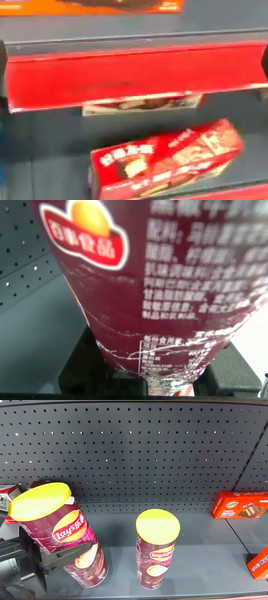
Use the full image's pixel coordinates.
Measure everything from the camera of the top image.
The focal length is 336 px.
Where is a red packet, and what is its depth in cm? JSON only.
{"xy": [166, 160], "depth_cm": 50.3}
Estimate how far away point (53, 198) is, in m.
0.552
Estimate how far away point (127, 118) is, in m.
0.650
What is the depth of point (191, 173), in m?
0.542
